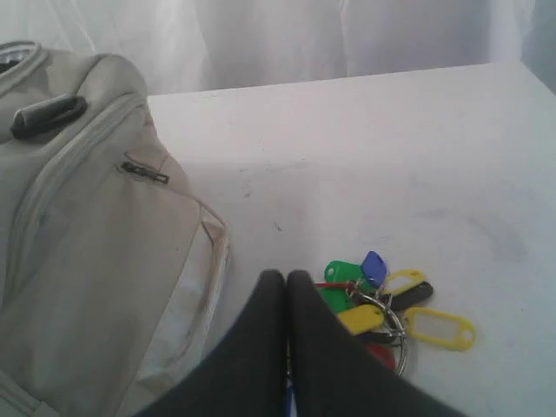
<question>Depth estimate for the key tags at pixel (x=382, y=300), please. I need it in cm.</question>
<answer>32.2 centimeters</answer>
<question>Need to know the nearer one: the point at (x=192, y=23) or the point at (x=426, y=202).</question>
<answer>The point at (x=426, y=202)</answer>
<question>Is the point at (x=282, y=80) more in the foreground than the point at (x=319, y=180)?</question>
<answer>No</answer>
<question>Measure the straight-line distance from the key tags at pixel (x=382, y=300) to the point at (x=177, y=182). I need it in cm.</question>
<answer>22.1 centimeters</answer>
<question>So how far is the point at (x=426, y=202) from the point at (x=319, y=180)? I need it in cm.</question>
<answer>12.0 centimeters</answer>
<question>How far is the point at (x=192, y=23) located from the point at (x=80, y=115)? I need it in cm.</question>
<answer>56.6 centimeters</answer>
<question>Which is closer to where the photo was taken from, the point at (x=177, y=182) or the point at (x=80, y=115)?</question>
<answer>The point at (x=80, y=115)</answer>
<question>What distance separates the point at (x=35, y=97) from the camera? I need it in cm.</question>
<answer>29.0 centimeters</answer>
